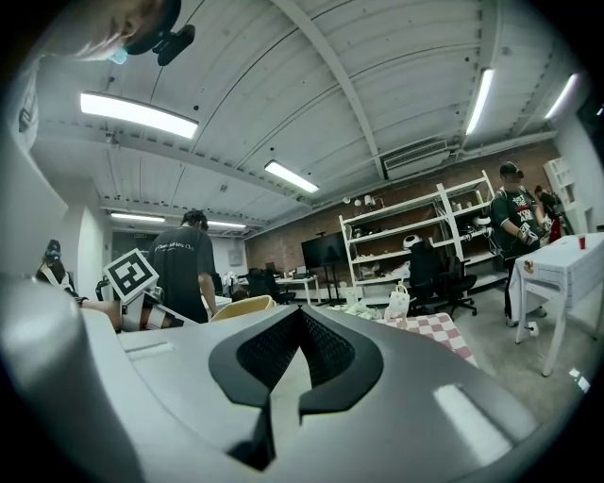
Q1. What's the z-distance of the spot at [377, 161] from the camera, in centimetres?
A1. 228.8 cm

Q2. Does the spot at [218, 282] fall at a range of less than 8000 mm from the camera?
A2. yep

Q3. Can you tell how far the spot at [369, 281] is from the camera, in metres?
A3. 2.453 m

